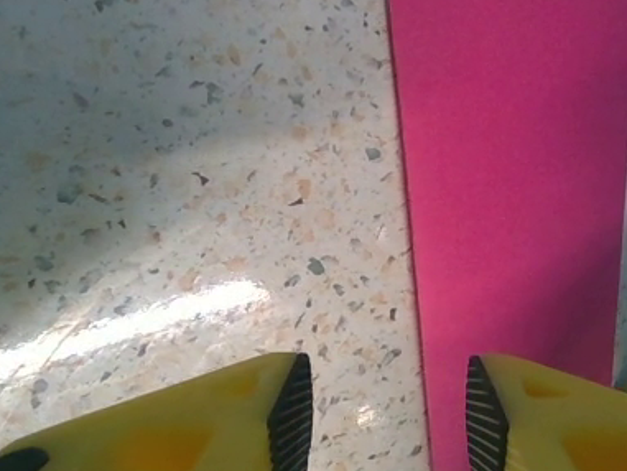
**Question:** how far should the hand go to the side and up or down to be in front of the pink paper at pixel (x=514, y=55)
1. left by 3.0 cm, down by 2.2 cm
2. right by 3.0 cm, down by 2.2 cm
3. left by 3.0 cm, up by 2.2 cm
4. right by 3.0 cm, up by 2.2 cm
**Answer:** 4

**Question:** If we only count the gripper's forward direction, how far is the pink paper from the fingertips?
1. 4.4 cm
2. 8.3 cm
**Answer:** 2

